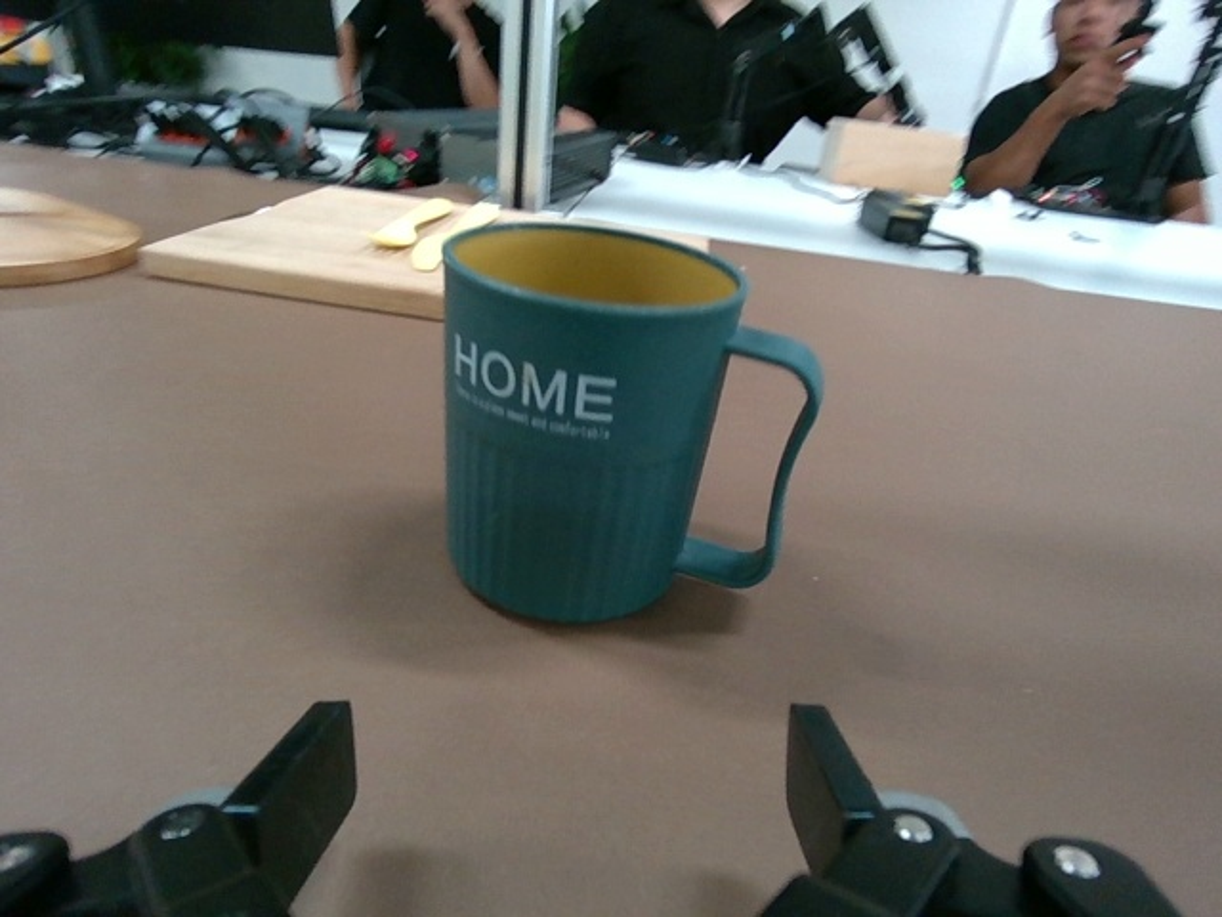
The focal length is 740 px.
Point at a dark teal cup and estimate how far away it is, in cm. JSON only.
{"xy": [592, 339], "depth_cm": 16.5}
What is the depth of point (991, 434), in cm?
35.9
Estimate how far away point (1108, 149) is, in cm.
150.4
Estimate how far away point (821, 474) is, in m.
0.305
